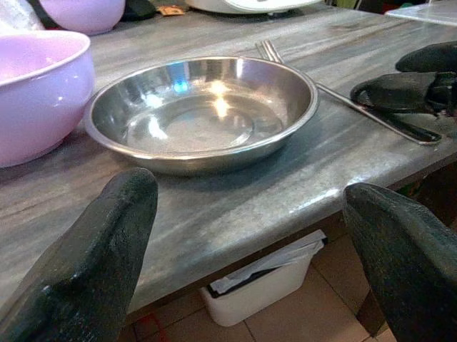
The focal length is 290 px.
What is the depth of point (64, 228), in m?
0.149
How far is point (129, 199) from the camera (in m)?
0.077
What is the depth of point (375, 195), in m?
0.083
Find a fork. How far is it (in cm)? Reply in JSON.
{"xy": [421, 135], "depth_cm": 19.6}
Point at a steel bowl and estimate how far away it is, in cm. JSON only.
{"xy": [211, 114], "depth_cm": 23.0}
